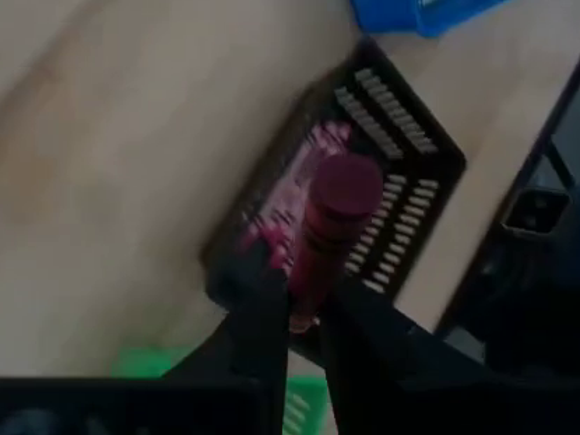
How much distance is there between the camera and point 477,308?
15.23 inches

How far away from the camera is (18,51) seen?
0.196m

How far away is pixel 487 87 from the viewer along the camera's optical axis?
0.378m

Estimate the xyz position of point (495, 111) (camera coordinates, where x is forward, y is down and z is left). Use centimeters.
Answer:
(38.8, -8.9, -17.2)

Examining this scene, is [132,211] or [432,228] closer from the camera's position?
[132,211]

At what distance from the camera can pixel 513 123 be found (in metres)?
0.404

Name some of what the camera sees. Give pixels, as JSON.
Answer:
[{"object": "dark red crayon", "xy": [333, 221]}]

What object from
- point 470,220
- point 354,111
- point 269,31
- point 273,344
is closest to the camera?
point 273,344

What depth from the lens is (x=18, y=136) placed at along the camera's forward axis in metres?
0.200

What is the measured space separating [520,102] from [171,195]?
1.062 feet

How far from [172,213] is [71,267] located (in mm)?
58

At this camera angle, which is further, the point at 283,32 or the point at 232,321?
the point at 283,32

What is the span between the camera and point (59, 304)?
21.9 cm

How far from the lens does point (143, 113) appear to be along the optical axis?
230mm

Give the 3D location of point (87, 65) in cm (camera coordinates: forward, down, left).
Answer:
(21.2, -7.4, 9.9)

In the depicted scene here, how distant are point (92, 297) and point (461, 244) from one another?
290 mm

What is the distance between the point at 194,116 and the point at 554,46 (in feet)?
1.178

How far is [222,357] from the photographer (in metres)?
0.063
